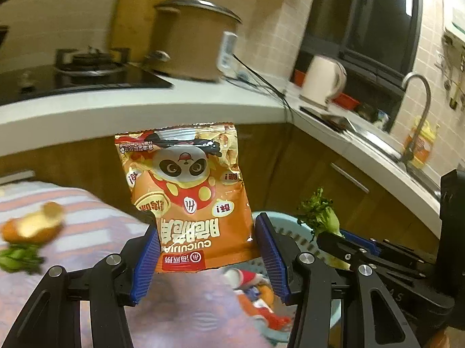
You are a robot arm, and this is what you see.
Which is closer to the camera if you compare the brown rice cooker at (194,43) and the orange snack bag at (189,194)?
the orange snack bag
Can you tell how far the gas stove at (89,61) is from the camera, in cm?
roughly 41.0cm
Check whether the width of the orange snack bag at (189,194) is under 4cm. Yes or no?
no
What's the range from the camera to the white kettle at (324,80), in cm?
roughly 76.1cm
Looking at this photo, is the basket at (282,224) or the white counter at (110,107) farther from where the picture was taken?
the basket
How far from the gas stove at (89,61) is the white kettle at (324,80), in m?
roughly 0.893m
